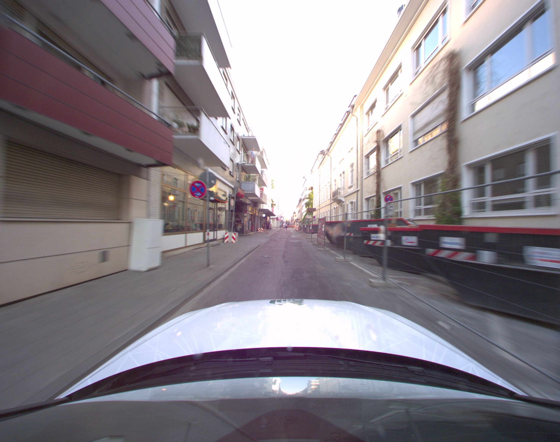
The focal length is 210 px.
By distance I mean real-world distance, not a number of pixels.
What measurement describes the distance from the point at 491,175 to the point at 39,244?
48.1 feet

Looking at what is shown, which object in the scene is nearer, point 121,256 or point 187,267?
point 121,256

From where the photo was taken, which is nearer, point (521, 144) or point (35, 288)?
point (35, 288)

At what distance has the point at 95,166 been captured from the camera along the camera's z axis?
5.19 m

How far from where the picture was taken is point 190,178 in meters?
10.8

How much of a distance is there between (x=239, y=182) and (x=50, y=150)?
1579 centimetres

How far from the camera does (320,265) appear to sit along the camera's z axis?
761cm

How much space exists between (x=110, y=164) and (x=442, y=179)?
11831 mm

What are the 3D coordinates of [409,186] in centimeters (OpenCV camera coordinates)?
(731, -190, 1220)

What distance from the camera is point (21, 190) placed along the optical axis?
12.5ft

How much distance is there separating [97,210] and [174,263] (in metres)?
2.79

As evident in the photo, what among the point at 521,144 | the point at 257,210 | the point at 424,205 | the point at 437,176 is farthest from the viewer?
the point at 257,210

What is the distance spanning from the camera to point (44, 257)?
3.93 meters

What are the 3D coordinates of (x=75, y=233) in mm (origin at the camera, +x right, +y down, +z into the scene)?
(-4444, 288, 4457)

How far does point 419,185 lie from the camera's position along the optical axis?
39.6 feet

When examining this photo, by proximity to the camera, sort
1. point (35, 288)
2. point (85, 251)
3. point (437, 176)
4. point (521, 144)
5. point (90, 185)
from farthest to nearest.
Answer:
1. point (437, 176)
2. point (521, 144)
3. point (90, 185)
4. point (85, 251)
5. point (35, 288)

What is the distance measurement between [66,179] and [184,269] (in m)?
3.50

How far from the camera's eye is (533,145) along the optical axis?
20.3 feet

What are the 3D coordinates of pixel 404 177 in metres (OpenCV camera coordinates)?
(7.33, -2.51, 12.68)

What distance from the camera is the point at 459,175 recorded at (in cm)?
851

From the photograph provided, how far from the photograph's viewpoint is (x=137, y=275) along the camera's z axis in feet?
18.9

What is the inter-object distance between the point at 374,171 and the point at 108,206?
16.3m

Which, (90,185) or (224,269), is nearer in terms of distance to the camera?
(90,185)
